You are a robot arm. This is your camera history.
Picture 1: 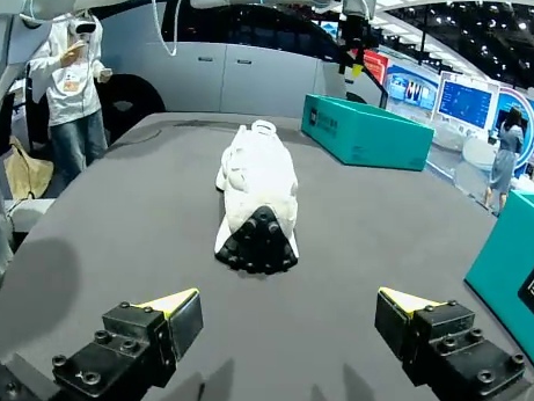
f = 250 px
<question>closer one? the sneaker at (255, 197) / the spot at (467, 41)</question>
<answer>sneaker at (255, 197)</answer>
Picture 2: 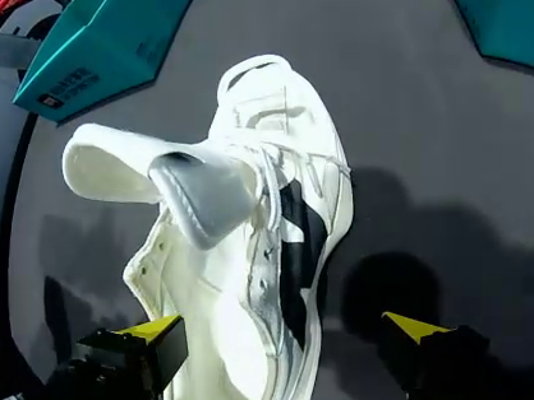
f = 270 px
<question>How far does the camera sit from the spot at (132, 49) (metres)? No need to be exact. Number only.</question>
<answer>0.3</answer>
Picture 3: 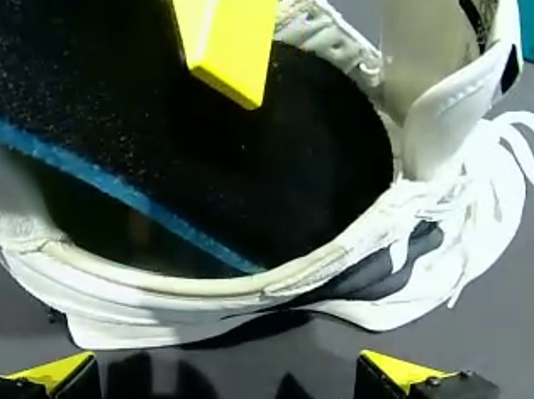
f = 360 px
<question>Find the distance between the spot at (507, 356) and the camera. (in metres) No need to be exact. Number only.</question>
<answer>0.2</answer>
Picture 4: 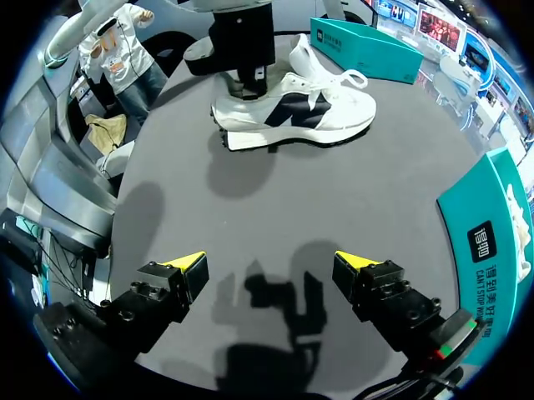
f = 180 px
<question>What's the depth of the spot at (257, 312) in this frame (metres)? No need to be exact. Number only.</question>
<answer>0.2</answer>
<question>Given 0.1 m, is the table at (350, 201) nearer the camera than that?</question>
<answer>No</answer>
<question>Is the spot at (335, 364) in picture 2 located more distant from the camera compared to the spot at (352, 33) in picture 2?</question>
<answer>No</answer>
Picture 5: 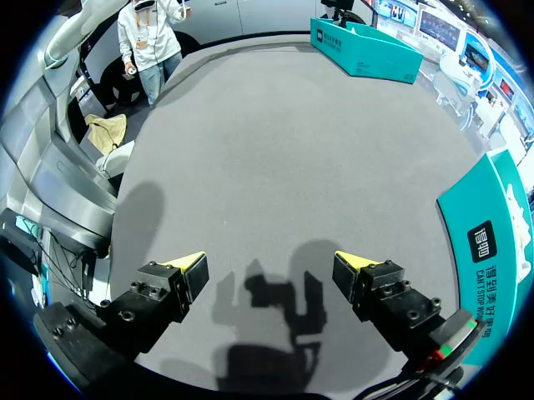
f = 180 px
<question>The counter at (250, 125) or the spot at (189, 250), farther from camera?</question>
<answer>counter at (250, 125)</answer>
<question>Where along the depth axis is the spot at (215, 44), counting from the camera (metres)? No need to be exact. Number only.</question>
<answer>1.6</answer>
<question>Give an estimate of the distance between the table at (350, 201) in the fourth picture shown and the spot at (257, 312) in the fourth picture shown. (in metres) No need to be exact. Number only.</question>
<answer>0.2</answer>
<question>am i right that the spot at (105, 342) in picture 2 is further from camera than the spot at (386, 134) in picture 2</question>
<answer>No</answer>
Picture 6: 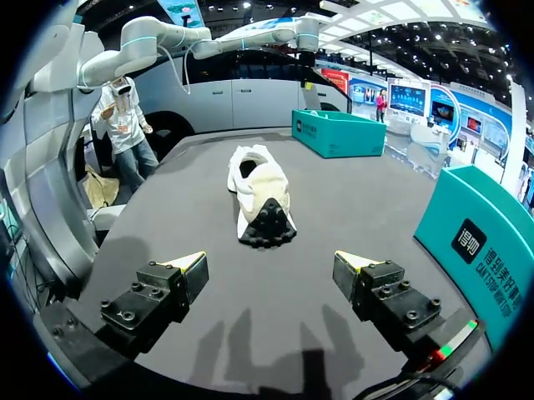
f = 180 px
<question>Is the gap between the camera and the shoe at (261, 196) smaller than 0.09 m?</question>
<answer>No</answer>
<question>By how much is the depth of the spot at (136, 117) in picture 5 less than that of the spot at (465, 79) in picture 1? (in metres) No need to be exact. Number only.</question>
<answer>2.7</answer>
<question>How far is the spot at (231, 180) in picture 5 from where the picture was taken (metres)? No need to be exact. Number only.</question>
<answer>0.3</answer>
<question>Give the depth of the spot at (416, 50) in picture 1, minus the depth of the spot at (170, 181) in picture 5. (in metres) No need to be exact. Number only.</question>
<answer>4.8</answer>
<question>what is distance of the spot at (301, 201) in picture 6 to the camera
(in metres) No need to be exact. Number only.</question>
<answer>0.4</answer>
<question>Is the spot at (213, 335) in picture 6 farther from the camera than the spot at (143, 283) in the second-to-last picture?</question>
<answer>Yes</answer>
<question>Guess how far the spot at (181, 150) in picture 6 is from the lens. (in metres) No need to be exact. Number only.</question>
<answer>0.7</answer>
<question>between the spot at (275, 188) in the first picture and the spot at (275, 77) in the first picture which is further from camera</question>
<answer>spot at (275, 77) in the first picture</answer>
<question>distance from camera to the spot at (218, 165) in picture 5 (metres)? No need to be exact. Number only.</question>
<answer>0.3</answer>
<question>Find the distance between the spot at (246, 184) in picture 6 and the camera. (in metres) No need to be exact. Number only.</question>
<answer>0.2</answer>
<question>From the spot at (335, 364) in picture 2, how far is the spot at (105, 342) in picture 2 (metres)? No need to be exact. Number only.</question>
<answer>0.2</answer>
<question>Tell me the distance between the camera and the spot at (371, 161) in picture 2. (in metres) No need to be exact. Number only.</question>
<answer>0.2</answer>
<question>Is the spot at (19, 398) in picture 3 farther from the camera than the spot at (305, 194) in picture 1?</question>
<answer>No</answer>
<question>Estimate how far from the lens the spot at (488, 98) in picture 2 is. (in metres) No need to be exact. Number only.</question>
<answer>0.2</answer>
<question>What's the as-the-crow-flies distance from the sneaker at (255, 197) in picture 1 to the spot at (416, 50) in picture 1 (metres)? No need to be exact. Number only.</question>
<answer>7.7</answer>
